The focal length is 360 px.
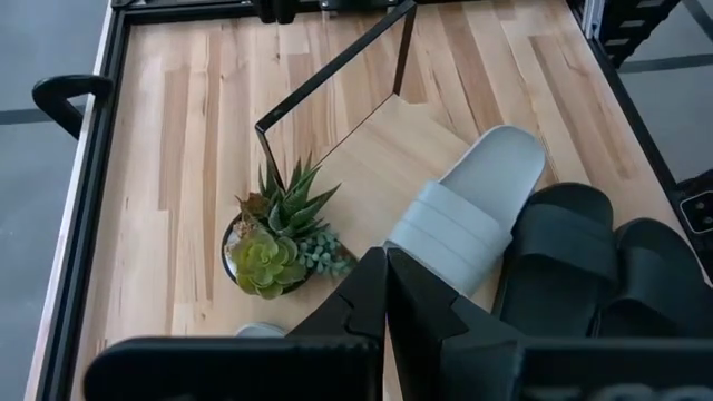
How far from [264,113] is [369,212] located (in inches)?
8.79

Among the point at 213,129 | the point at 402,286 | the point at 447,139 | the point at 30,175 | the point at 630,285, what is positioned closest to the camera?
the point at 402,286

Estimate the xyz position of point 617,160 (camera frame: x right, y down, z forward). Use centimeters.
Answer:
(35.4, -5.9, 48.9)

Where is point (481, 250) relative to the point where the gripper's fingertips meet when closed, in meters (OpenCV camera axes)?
(0.108, 0.025, 0.236)

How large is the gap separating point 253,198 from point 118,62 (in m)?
0.361

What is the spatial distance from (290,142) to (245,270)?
0.206 meters

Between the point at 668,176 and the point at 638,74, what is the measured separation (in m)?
1.484

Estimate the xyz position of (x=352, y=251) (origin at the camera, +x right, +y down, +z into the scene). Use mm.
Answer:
(-7, 51, 390)

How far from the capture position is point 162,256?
422 mm

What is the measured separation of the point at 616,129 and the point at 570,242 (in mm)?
269

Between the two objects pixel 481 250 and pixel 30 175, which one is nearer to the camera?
pixel 481 250

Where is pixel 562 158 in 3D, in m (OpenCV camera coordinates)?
(0.276, -0.061, 0.487)

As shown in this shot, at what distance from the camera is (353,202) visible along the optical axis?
16.14 inches

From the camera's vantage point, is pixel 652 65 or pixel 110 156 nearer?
pixel 110 156

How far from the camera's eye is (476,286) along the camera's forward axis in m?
0.350

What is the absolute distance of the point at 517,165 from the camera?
39.2 centimetres

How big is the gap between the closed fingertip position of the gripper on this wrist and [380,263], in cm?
1.9

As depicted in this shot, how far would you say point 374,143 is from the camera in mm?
439

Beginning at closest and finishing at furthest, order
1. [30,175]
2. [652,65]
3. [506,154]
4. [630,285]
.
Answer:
[630,285]
[506,154]
[30,175]
[652,65]

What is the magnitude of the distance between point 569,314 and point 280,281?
0.899 ft

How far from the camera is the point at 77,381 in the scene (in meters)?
0.368

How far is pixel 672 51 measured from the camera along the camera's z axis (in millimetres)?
1644

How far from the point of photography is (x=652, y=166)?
48.7 cm

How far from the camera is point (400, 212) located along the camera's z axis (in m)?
0.405

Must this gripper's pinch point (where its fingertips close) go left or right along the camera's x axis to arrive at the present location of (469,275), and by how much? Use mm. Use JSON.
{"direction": "right", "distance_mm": 95}

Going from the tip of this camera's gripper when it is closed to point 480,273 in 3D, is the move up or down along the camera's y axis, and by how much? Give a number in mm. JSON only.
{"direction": "down", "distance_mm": 48}

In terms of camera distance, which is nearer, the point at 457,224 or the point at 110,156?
the point at 457,224
